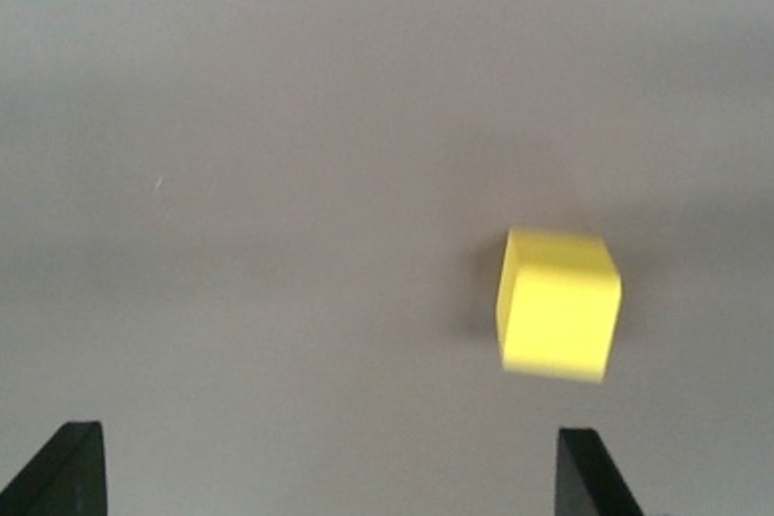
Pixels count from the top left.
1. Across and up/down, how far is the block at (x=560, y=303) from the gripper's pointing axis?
right: 9.3 centimetres / down: 2.8 centimetres
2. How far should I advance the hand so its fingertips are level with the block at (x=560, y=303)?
19.5 centimetres
